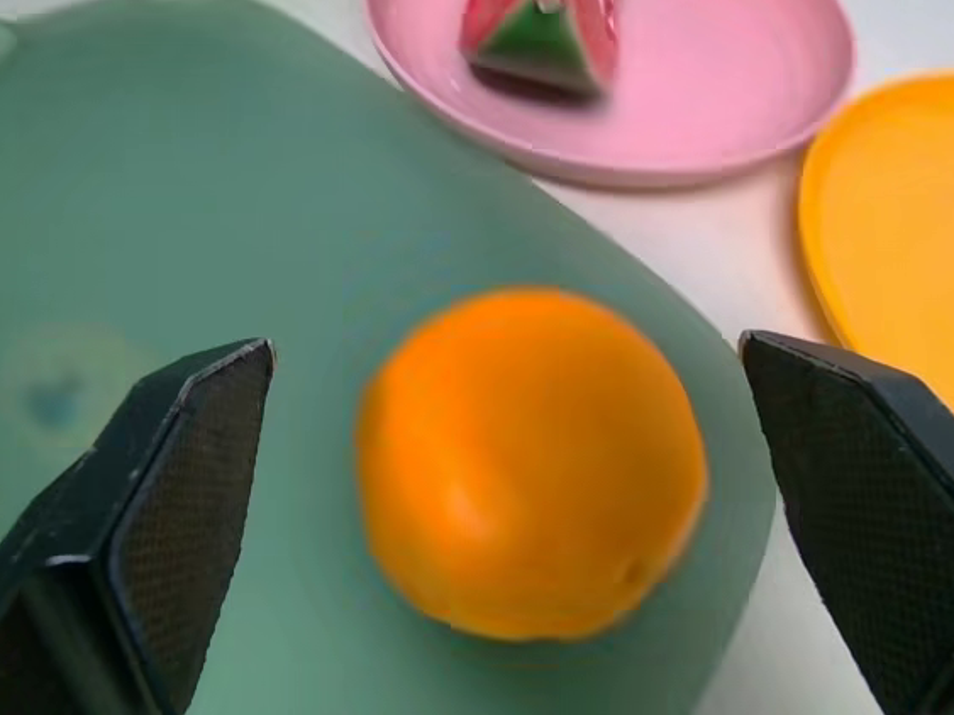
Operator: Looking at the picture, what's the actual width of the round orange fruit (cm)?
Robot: 6.6 cm
